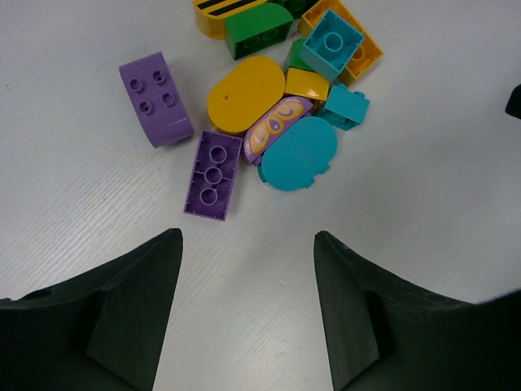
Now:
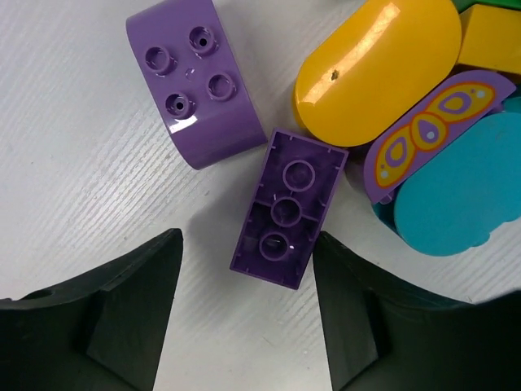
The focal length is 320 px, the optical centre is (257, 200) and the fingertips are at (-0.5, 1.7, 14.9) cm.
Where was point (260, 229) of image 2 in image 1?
[199, 187]
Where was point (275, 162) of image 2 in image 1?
[204, 149]
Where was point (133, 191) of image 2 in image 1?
[112, 167]
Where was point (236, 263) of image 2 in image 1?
[187, 208]
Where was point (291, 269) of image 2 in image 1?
[219, 208]
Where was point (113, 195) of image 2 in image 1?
[98, 170]
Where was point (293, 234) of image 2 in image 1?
[219, 188]
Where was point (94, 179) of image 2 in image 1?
[86, 160]
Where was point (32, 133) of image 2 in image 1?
[47, 131]
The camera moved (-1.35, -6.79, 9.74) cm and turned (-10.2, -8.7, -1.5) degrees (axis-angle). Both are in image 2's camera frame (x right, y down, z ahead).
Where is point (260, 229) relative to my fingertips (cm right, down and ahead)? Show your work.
Match in image 1: (199, 187)
Lens distortion: small
Corrected for the turn = (199, 187) rotated by (10.2, 8.7, 1.5) degrees = (249, 129)
Disparity in y = 129 - 229 = -100 px
Pixels from centre = 129 - 200 = -71 px
Depth = (focal length · move down - pixels from centre · move ahead) / disparity = (320 · (-6.79) - (-71) · 9.74) / (-100) = (-2172.8 - (-691.54)) / (-100) = -1481.26 / (-100) = 14.8 cm
Right of the camera = (x - centre x) · depth / focal length = (260 - 257) · 14.8 / 320 = 0.1 cm
Down from the camera = (y - centre y) · depth / focal length = (229 - 200) · 14.8 / 320 = 1.3 cm
Offset = (right, down, depth) - fingertips = (0.1, 1.3, 14.8) - (-0.5, 1.7, 14.9) = (0.6, -0.4, -0.1) cm
Is that point where the fingertips would close? yes
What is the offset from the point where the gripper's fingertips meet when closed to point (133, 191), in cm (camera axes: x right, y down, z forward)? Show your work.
Match in image 1: (112, 167)
Lens distortion: small
Corrected for the turn = (112, 167) rotated by (10.2, 8.7, 1.5) degrees = (165, 108)
Disparity in y = 108 - 191 = -83 px
Pixels from centre = 108 - 200 = -92 px
Depth = (focal length · move down - pixels from centre · move ahead) / disparity = (320 · (-6.79) - (-92) · 9.74) / (-83) = (-2172.8 - (-896.08)) / (-83) = -1276.72 / (-83) = 15.4 cm
Right of the camera = (x - centre x) · depth / focal length = (133 - 257) · 15.4 / 320 = -6.0 cm
Down from the camera = (y - centre y) · depth / focal length = (191 - 200) · 15.4 / 320 = -0.4 cm
Offset = (right, down, depth) - fingertips = (-6.0, -0.4, 15.4) - (-0.5, 1.7, 14.9) = (-5.5, -2.1, 0.5) cm
Is that point where the fingertips would close? no
